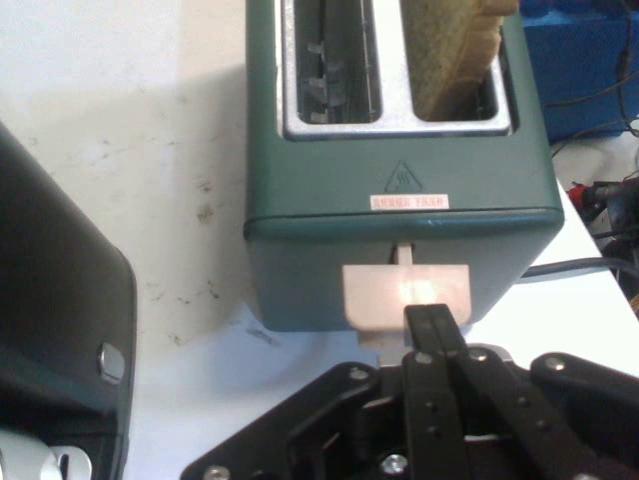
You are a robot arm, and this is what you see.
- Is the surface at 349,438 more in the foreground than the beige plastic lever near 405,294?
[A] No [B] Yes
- [B] Yes
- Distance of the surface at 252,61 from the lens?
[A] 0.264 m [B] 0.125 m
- [A] 0.264 m
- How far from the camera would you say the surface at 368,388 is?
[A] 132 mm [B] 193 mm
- [A] 132 mm
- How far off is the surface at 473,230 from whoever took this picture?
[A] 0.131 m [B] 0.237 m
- [B] 0.237 m
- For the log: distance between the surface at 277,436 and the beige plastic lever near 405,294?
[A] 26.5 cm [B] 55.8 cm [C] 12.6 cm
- [C] 12.6 cm
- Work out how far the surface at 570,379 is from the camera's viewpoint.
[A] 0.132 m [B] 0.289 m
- [A] 0.132 m
